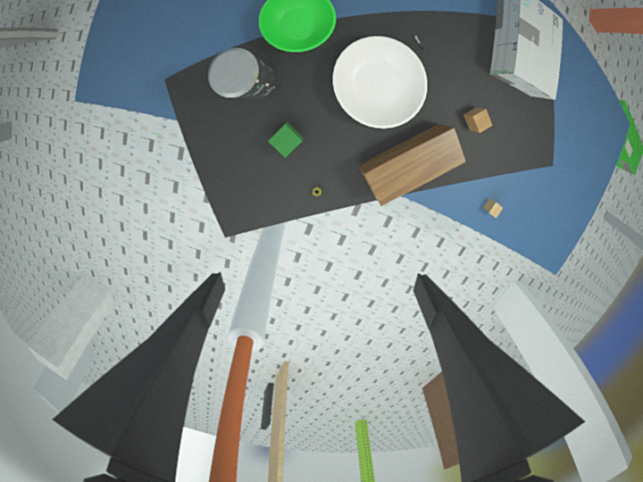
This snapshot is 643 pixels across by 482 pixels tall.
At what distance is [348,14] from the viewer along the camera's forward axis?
272mm

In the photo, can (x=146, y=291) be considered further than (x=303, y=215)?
Yes

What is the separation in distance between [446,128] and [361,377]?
2.101 metres

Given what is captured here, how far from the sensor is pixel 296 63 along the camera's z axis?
31.0 centimetres

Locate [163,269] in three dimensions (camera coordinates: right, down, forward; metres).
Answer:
(-0.939, 0.168, 1.344)

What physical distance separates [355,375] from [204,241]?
62.26 inches

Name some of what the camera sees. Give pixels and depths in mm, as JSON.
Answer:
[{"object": "cube", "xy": [286, 139], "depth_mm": 337}, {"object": "block", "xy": [413, 163], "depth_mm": 342}, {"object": "bowl", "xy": [379, 82], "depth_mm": 323}, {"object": "can", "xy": [240, 75], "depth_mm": 208}, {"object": "nut", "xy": [314, 193], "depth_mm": 408}]

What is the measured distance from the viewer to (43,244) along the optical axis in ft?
3.988

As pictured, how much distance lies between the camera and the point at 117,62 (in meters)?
0.269

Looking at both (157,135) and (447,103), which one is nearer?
(447,103)

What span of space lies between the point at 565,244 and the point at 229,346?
6.449ft

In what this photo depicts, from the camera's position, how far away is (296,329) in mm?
1611

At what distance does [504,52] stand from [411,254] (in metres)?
1.160

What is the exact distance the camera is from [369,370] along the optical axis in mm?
1913

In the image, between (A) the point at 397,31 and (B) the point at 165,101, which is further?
(B) the point at 165,101

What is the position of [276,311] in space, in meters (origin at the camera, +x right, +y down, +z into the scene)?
(-0.274, 0.432, 1.522)

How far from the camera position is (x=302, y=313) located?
1534 millimetres

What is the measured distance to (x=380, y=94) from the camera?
33.2 centimetres
